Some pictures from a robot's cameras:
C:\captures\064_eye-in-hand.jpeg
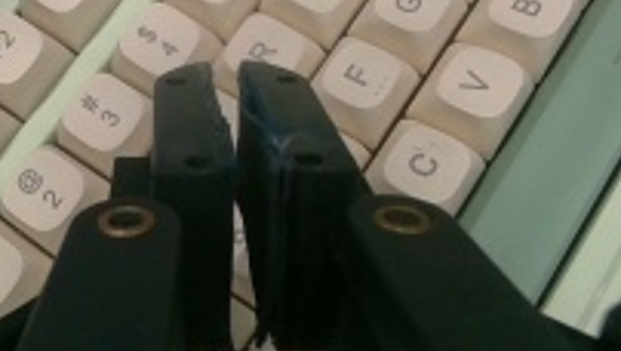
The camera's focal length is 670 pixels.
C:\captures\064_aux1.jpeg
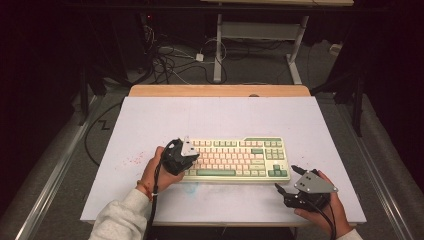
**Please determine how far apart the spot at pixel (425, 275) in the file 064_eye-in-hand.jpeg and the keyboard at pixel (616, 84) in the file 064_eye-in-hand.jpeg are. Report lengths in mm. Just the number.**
76

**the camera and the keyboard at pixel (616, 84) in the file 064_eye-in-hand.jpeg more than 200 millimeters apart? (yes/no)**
no

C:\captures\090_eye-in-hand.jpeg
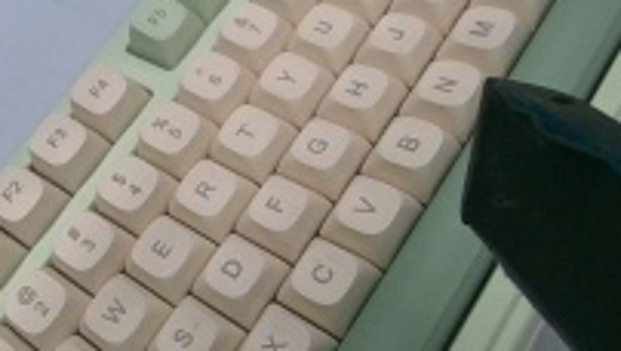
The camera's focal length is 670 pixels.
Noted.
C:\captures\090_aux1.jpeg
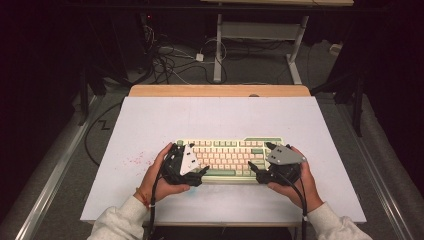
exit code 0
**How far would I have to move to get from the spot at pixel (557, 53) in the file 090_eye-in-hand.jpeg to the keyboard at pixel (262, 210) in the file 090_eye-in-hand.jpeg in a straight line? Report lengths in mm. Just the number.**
79

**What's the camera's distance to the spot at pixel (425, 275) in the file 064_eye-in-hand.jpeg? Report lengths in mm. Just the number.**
72

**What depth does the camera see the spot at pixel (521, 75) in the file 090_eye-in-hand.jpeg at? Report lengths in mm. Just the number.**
171

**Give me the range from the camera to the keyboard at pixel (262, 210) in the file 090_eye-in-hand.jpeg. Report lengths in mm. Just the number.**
162

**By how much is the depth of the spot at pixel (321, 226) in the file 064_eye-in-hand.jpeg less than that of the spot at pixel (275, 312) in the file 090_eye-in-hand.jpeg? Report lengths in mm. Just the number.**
66

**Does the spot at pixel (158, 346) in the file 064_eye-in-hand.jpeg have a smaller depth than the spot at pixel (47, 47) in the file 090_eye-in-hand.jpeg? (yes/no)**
yes

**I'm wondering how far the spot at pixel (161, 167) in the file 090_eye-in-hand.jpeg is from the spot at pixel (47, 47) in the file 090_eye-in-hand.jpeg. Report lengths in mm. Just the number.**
117

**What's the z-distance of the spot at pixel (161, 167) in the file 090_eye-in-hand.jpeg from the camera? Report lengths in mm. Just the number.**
174

